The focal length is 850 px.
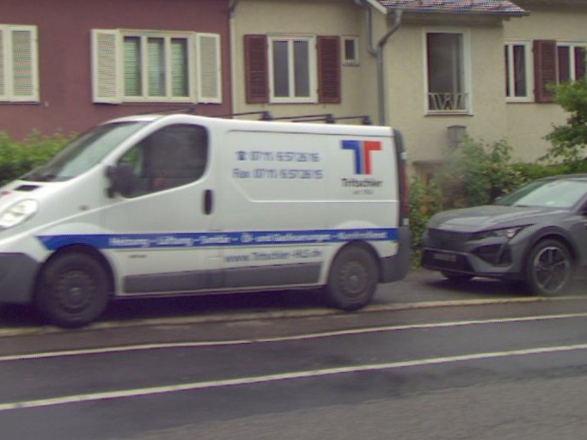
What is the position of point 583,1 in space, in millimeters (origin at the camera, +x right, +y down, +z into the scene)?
(7102, -5251, 22004)

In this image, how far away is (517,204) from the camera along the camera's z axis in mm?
11019

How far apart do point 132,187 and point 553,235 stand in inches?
221

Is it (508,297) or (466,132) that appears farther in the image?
(466,132)

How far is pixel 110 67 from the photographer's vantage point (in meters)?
16.9

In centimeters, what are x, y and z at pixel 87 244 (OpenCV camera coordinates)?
(-189, 22, 757)

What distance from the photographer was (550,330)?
27.8 ft

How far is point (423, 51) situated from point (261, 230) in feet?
46.8

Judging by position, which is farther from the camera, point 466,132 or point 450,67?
point 450,67

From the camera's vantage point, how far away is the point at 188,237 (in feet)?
26.4

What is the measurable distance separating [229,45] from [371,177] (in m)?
9.67

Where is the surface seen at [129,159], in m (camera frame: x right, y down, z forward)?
(-1.52, -0.54, 7.68)

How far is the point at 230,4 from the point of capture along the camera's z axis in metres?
18.2

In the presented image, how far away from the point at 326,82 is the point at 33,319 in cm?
1265

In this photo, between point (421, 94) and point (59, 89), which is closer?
point (59, 89)

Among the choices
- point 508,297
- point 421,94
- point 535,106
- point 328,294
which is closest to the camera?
point 328,294

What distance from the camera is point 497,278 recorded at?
1169 cm

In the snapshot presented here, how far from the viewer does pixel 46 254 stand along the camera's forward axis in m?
7.37

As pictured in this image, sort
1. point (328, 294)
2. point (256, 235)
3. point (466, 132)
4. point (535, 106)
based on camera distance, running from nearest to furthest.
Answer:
point (256, 235) → point (328, 294) → point (466, 132) → point (535, 106)

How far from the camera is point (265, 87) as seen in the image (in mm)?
18636

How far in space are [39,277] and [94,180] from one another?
967 mm

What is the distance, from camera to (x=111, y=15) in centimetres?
1694

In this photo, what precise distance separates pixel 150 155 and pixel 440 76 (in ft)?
48.2
